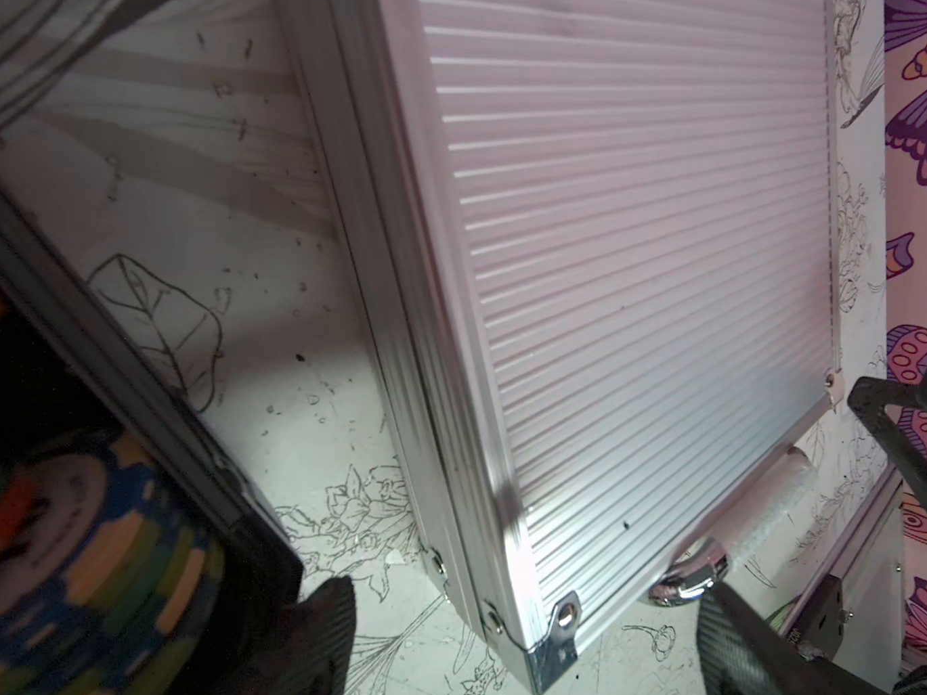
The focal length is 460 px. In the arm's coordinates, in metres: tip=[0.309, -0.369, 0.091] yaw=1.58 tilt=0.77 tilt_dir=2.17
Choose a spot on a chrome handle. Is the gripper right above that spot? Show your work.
Chrome handle: pixel (693, 574)
Spot straight below the gripper: (471, 559)
Gap right in the picture: about 0.074 m
Gap up in the picture: about -0.023 m
Picture right, in the arm's axes = (cos(yaw), sin(yaw)) = (cos(1.58), sin(1.58)) = (-0.009, 1.000)
Picture up, in the arm's axes = (-sin(yaw), cos(yaw)) = (-1.000, -0.009)
Move = gap right * picture right + gap up * picture up = 0.074 * (-0.009, 1.000) + (-0.023) * (-1.000, -0.009) = (0.022, 0.074) m
Goal = tip + move = (0.309, -0.369) + (0.022, 0.074) = (0.331, -0.295) m
Length of the move = sqrt(0.022^2 + 0.074^2) = 0.077 m
Lined up (within 0.02 m)? 0.077 >= 0.02, so no
